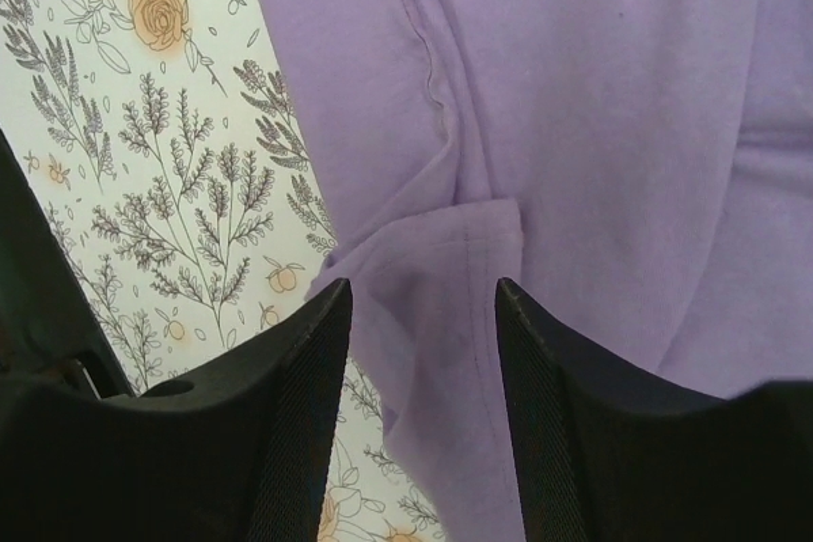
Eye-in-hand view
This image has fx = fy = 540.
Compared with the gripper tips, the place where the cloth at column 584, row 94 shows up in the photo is higher.
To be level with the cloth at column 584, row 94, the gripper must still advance 5.7 cm.
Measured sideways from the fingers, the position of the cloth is 5.1 cm right.
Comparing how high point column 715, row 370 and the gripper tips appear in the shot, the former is lower.
